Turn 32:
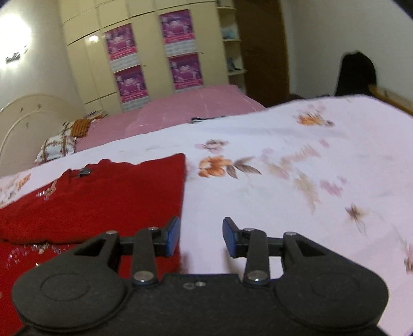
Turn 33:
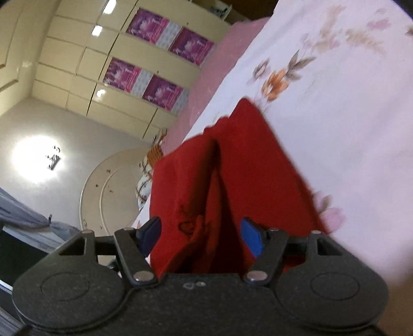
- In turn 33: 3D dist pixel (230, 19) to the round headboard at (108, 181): 2734 millimetres
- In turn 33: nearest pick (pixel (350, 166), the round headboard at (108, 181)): Pixel (350, 166)
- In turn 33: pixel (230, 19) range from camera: 2087 millimetres
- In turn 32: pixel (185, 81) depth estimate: 2368 millimetres
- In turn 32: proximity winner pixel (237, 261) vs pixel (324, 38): Pixel (237, 261)
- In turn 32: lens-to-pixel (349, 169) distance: 235 millimetres
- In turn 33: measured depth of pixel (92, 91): 2221 millimetres
